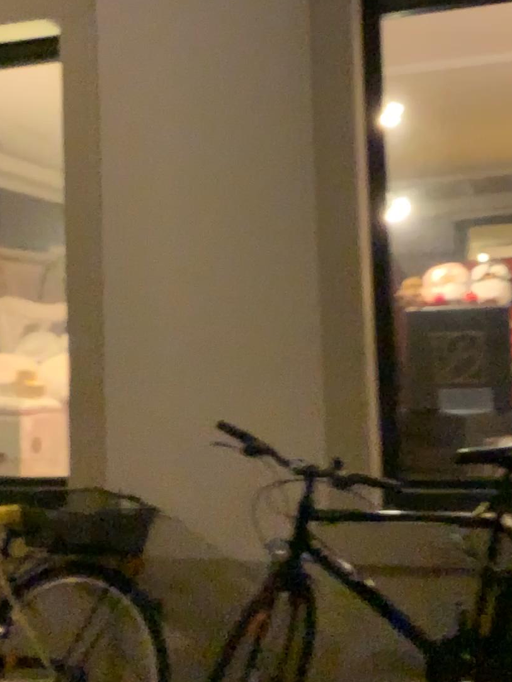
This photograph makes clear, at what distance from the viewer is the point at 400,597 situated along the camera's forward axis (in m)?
3.44

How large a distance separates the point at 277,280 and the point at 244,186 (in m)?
0.37

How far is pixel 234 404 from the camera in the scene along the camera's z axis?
12.0 feet

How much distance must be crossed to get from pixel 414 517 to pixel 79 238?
5.44 ft

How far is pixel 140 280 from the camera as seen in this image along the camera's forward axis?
3771mm

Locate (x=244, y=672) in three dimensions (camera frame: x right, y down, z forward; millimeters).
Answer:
(-41, 1140, 3573)

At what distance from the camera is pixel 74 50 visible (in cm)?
389

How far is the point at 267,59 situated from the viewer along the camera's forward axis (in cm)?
365

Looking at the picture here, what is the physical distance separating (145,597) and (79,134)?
5.69ft

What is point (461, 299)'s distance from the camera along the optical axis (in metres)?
3.66

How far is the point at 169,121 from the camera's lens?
375 centimetres

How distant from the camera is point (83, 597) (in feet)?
11.6

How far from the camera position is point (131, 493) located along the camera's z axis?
3.80m

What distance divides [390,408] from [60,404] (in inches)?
54.3

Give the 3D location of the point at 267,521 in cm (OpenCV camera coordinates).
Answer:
(4, 63, 360)

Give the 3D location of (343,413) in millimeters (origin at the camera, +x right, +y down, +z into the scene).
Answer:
(302, 249, 3533)
